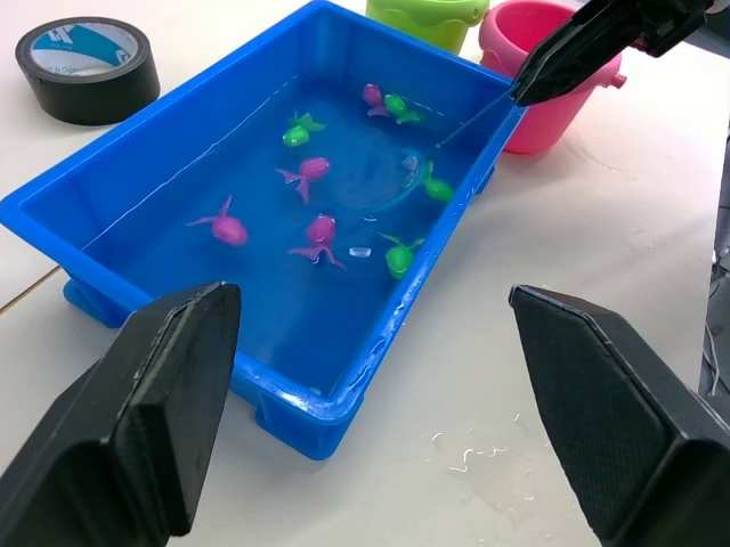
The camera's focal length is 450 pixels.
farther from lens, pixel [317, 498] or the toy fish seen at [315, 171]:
The toy fish seen at [315, 171].
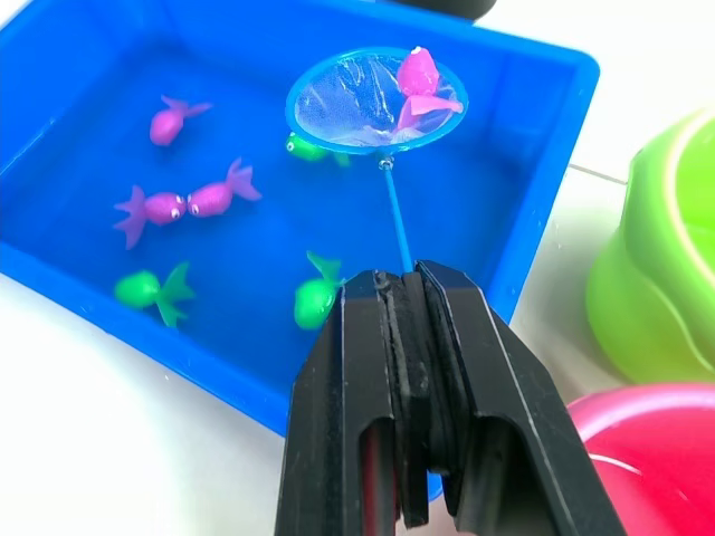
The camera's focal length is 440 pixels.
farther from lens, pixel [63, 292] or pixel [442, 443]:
Pixel [63, 292].
